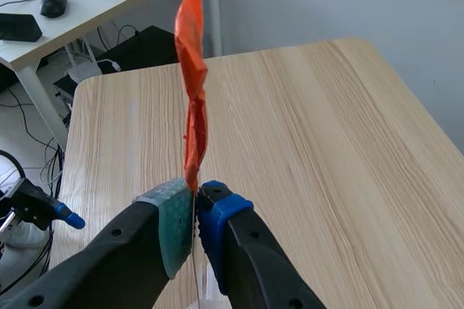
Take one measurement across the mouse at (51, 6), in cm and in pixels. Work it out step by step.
True size ≈ 6.2 cm
Edges: (40, 6), (65, 6)
Size in the image = 65 - 40 = 25 px
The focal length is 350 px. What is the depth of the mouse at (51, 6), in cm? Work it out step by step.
Distance = focal length × true size / size in the image = 350 × 6.2 / 25 = 86.8 cm
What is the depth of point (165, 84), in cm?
66.7
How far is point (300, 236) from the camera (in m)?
0.451
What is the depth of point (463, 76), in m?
0.925
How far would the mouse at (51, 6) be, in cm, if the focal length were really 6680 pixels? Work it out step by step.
Distance = focal length × true size / size in the image = 6680 × 6.2 / 25 = 1656.6 cm
